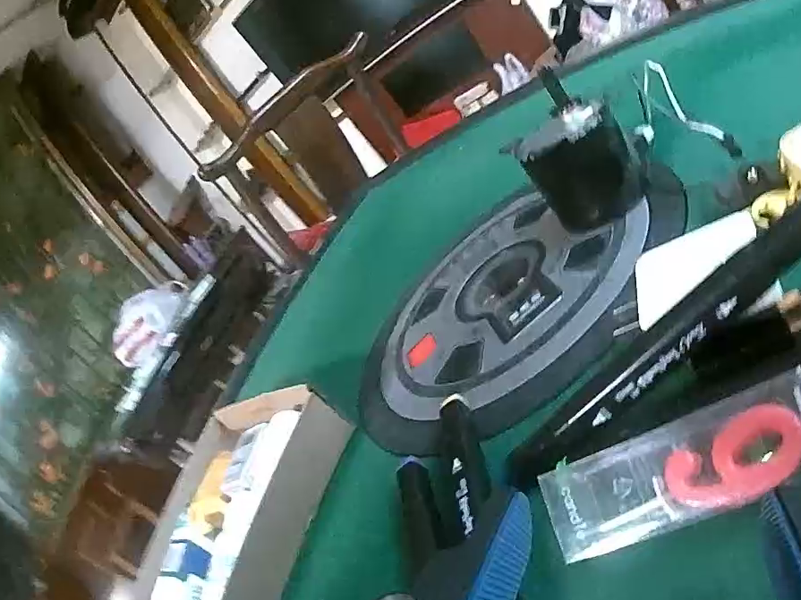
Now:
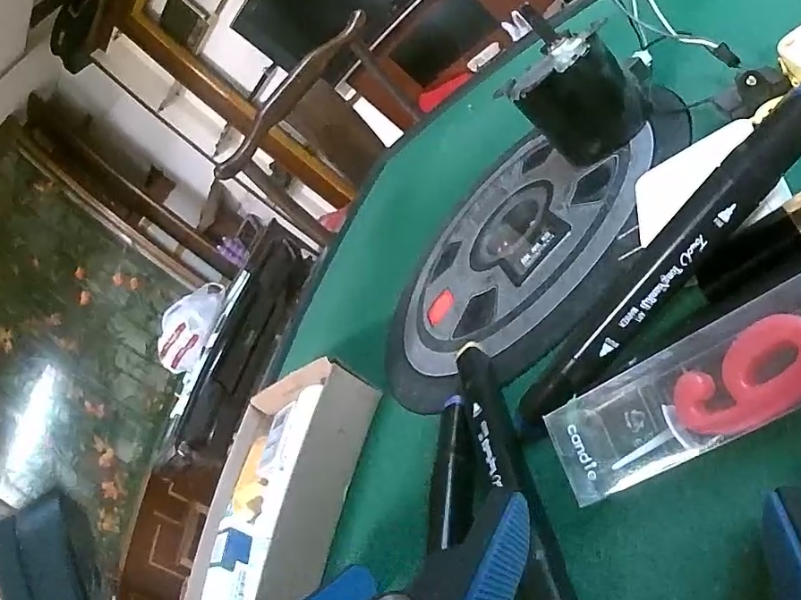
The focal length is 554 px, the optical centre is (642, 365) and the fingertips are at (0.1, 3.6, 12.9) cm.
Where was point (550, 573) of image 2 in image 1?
out of view
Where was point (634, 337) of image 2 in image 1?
[626, 409]
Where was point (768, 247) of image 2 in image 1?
[759, 339]
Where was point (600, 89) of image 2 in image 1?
[605, 162]
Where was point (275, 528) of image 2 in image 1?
[242, 547]
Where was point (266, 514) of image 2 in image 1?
[228, 532]
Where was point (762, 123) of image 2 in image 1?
[768, 229]
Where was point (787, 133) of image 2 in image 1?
[790, 241]
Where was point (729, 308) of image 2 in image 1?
[722, 394]
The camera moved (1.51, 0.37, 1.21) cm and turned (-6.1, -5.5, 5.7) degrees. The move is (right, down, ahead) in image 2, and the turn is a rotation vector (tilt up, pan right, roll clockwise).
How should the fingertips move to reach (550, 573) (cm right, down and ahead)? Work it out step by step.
Same point in image 1: out of view, so can't triangulate
Depth by eye ≈ 14.7 cm
Right of the camera ≈ -2.6 cm
Down from the camera ≈ 5.9 cm
From the fingertips = (right, down, depth) - fingertips = (-2.6, 5.9, 14.7) - (0.1, 3.6, 12.9) = (-2.7, 2.3, 1.8) cm
If I closed now, would that point be between the fingertips? no
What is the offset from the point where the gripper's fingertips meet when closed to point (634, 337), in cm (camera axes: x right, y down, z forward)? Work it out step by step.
Same point in image 1: (626, 409)
Lens distortion: small
Corrected for the turn = (626, 409) rotated by (6.1, 5.5, -5.7) degrees = (681, 349)
Shift in x = 681 - 634 = 47 px
Pixels from centre = 681 - 642 = 39 px
Depth = (focal length · move right - pixels from centre · move ahead) / shift = (554 · 1.51 - 39 · 1.21) / 47 = (836.54 - 47.19) / 47 = 789.35 / 47 = 16.8 cm
Right of the camera = (x - centre x) · depth / focal length = (634 - 642) · 16.8 / 554 = -0.2 cm
Down from the camera = (y - centre y) · depth / focal length = (337 - 365) · 16.8 / 554 = -0.8 cm
From the fingertips = (right, down, depth) - fingertips = (-0.2, -0.8, 16.8) - (0.1, 3.6, 12.9) = (-0.3, -4.4, 3.9) cm
If I closed now, would that point be between the fingertips? no
